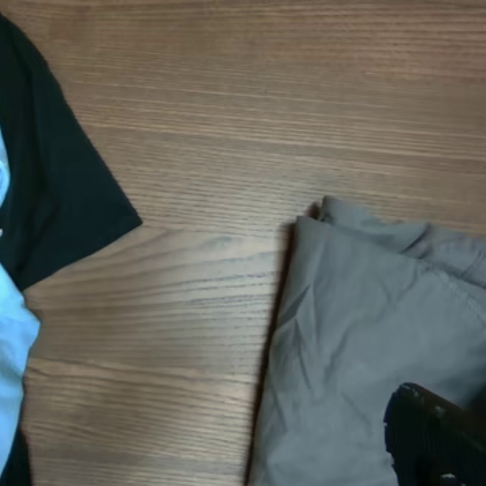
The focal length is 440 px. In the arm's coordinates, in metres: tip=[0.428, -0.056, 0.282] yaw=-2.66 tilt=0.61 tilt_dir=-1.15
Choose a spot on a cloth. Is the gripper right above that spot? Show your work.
Cloth: pixel (440, 309)
Spot straight below the gripper: (164, 334)
Error right in the picture ≈ 0.209 m
Error up in the picture ≈ 0.022 m
Picture right, in the arm's axes = (cos(yaw), sin(yaw)) = (cos(-2.66), sin(-2.66)) = (-0.886, -0.463)
Picture up, in the arm's axes = (-sin(yaw), cos(yaw)) = (0.463, -0.886)
Move = error right × picture right + error up × picture up = 0.209 × (-0.886, -0.463) + 0.022 × (0.463, -0.886) = (-0.175, -0.116) m
Goal = tip + move = (0.428, -0.056) + (-0.175, -0.116) = (0.253, -0.172) m
Length of the move = √((-0.175)² + (-0.116)²) = 0.210 m
Lined up (within 0.02 m)? 0.210 ≥ 0.02, so no
